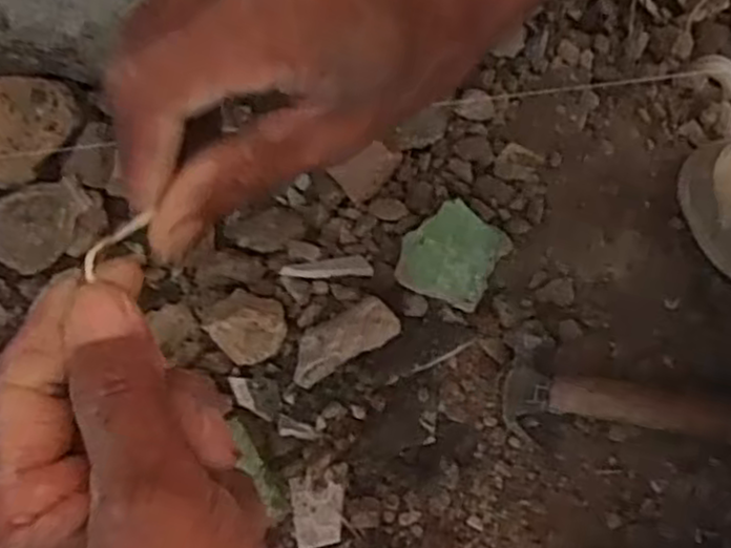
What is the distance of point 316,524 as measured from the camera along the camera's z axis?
1.983 feet

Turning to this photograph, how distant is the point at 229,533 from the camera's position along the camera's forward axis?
0.602ft

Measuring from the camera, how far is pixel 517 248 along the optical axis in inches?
25.69

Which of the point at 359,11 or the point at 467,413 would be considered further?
the point at 467,413

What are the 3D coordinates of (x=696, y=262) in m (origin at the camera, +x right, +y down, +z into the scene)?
(0.288, -0.010, 0.654)

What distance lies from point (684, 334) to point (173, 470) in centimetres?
55.7

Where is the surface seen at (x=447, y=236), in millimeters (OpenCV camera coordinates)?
(69, -31, 639)

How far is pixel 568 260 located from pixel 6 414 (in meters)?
0.53

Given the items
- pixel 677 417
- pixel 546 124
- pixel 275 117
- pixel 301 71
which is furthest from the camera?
pixel 546 124

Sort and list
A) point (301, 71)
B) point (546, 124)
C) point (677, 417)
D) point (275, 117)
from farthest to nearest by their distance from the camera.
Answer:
point (546, 124), point (677, 417), point (275, 117), point (301, 71)

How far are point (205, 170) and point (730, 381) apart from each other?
1.809 ft

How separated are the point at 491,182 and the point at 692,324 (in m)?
0.21

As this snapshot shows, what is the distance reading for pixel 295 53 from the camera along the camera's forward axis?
0.637 feet

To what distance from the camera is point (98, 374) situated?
19.4cm

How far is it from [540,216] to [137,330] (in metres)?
0.51

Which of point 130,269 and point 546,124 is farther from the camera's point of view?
point 546,124

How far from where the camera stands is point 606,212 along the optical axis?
0.66 m

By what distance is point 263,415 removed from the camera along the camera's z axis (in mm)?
625

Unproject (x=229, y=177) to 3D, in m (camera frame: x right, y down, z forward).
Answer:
(-0.038, -0.027, 0.218)

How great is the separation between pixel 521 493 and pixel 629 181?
28.7 cm

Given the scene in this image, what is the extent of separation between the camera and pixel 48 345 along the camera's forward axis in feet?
0.68

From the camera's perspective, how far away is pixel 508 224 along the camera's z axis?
662 millimetres

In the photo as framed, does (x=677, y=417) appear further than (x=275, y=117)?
Yes
